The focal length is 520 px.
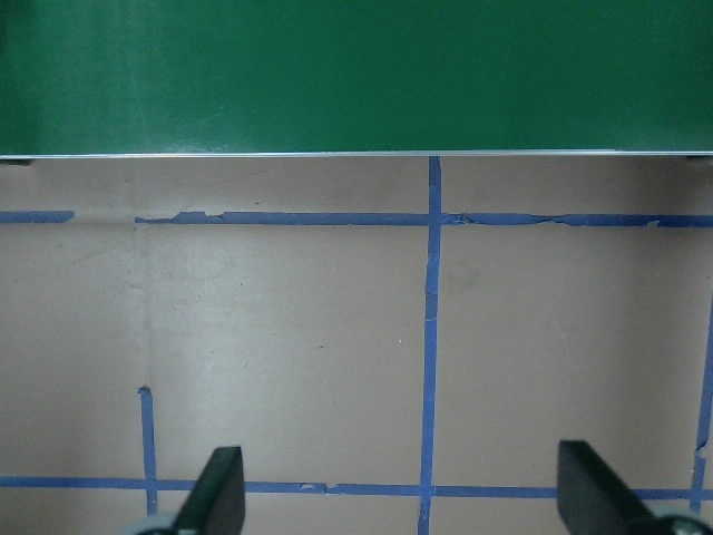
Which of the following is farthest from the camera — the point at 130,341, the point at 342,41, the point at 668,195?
the point at 130,341

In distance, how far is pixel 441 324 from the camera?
43.8cm

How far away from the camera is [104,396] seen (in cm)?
45.5

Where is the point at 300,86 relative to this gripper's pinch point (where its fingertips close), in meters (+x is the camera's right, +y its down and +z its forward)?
(-0.051, -0.178, 0.185)

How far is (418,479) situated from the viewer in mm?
458

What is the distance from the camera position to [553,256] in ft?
1.41

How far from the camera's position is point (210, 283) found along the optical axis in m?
0.44

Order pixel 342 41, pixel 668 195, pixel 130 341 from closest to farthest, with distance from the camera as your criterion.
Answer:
1. pixel 342 41
2. pixel 668 195
3. pixel 130 341

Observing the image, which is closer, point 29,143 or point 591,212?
point 29,143

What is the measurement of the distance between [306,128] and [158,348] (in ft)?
0.77

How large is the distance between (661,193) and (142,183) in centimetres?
42.5

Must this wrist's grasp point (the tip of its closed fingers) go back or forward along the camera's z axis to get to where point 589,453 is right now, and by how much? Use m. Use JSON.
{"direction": "back", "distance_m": 0.026}

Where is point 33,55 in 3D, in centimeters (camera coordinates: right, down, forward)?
(-21.9, -14.3, 34.7)

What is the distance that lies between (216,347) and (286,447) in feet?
0.35

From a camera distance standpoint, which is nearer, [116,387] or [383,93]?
[383,93]

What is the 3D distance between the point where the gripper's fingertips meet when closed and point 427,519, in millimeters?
349

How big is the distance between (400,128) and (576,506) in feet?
0.87

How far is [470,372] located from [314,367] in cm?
13.4

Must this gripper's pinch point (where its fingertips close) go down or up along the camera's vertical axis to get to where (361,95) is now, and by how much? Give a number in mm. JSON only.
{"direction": "up", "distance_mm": 172}

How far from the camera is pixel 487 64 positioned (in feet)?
1.11

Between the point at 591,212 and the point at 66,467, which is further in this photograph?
the point at 66,467

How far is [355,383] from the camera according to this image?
1.468ft

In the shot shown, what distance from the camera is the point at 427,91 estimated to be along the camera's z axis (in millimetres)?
343

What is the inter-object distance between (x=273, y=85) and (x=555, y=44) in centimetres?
18.7

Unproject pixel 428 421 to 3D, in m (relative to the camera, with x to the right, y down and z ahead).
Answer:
(0.060, 0.134, 0.450)

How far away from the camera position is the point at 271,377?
0.45 metres

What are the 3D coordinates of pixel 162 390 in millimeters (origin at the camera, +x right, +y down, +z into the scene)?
(-172, 108, 453)
